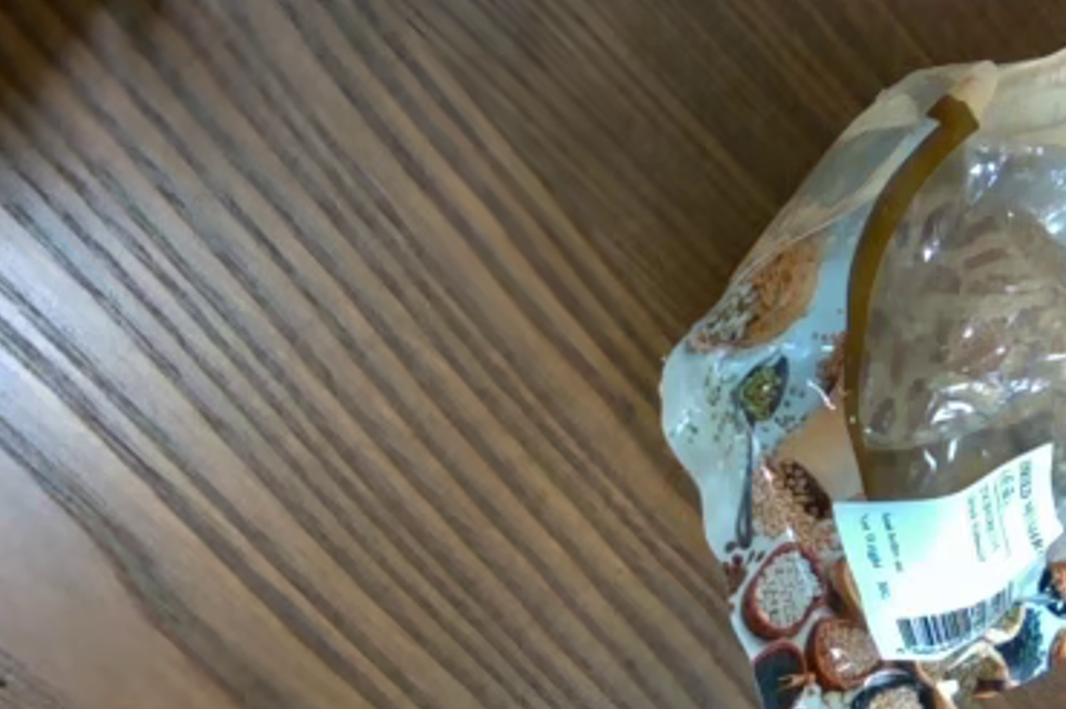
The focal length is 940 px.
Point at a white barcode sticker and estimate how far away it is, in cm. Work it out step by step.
Location: (943, 551)
Edges: (858, 589), (1057, 531)
Apparent size = √((1057 - 858)² + (589 - 531)²) = 207 px
Real size ≈ 3.7 cm
Depth = focal length × real size / apparent size = 940 × 3.7 / 207 = 16.8 cm
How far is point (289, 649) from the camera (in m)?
0.199
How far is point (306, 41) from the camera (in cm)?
15.8
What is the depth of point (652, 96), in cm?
16.3
